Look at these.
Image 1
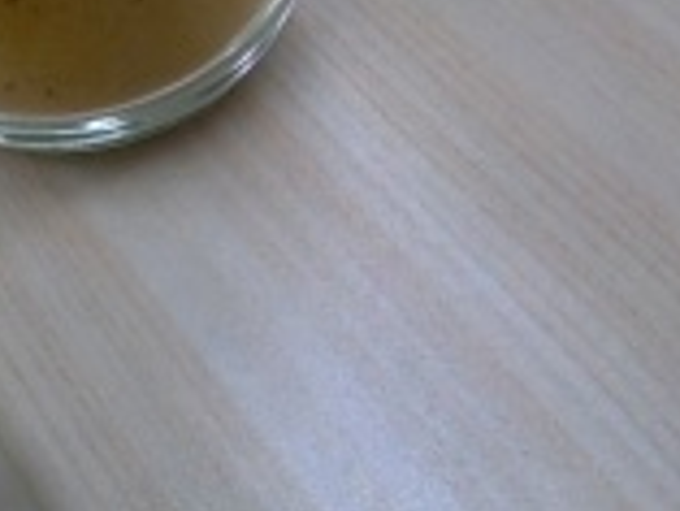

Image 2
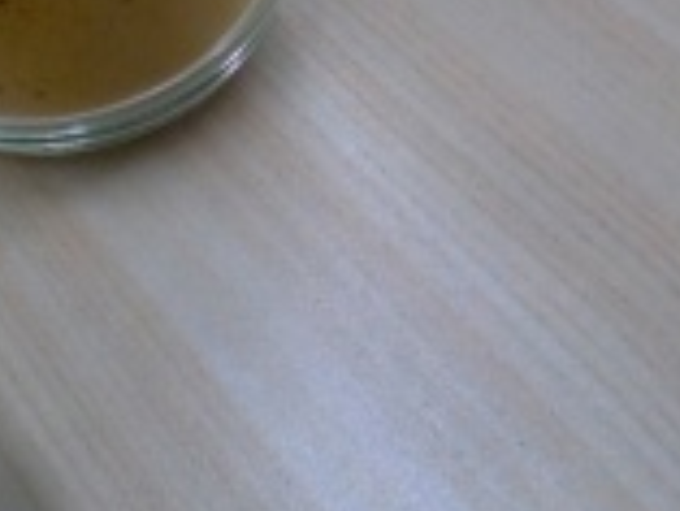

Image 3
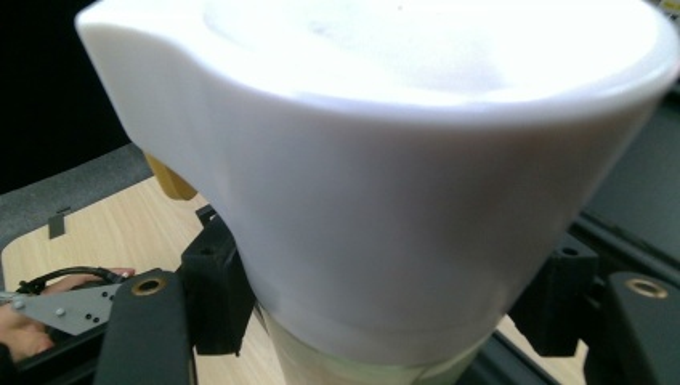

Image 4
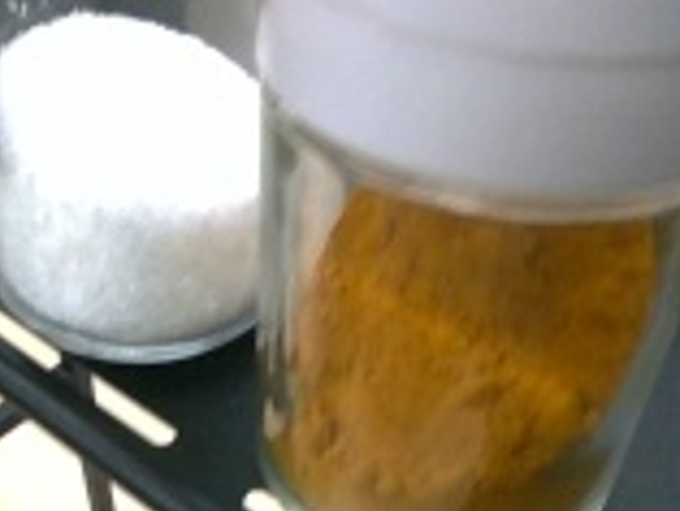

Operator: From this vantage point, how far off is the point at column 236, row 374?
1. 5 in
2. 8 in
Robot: 2
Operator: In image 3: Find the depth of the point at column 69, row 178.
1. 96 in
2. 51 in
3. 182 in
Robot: 2
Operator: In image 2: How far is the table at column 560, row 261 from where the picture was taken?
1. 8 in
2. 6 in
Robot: 2
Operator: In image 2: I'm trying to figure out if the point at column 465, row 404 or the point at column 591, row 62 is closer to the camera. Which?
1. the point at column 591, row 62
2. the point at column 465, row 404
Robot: 2
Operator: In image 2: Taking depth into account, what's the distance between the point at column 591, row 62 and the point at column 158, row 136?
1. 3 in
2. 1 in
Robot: 1
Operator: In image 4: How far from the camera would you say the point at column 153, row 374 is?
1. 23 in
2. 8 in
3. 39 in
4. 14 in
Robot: 2
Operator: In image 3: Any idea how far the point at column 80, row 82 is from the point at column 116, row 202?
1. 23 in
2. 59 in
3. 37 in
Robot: 3
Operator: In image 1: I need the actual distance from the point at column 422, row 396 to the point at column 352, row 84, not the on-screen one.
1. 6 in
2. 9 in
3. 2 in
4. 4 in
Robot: 3
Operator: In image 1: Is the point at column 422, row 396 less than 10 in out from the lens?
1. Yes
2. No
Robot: 1
